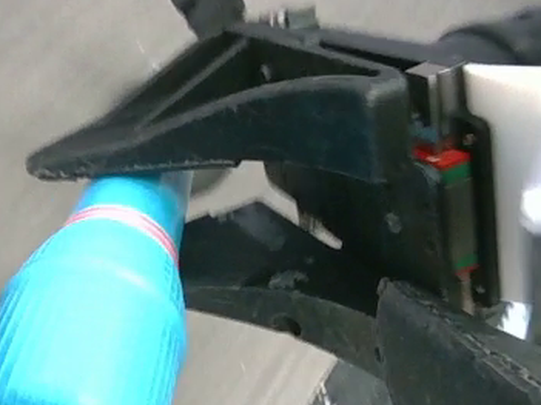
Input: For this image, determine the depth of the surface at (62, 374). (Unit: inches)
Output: 4.5
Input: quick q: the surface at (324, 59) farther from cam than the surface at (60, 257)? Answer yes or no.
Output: yes
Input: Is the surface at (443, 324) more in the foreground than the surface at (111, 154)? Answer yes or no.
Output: yes
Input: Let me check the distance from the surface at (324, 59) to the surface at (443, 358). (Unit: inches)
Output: 3.1
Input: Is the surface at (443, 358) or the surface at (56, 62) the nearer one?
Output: surface at (443, 358)
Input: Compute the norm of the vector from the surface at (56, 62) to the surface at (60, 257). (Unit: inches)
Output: 17.8
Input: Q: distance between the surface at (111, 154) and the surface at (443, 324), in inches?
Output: 4.2
